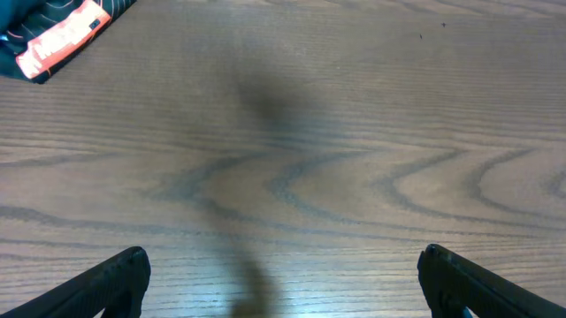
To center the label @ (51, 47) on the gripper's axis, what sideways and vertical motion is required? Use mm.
The gripper should go 226 millimeters left and 49 millimeters up.
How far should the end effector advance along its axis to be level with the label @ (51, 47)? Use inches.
The label @ (51, 47): 8.8 inches.
